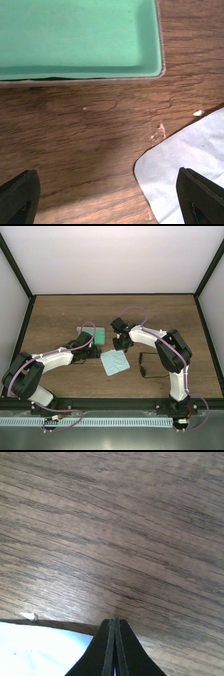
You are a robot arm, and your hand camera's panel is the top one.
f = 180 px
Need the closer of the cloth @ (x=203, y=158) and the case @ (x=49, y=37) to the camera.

case

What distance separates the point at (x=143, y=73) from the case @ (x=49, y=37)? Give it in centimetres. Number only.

6.5

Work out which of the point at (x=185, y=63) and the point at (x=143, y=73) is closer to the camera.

point at (x=143, y=73)

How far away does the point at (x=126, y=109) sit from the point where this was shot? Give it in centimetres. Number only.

13.2

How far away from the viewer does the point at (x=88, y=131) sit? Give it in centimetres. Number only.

12.2

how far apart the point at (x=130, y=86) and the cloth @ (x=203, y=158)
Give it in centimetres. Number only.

8.5

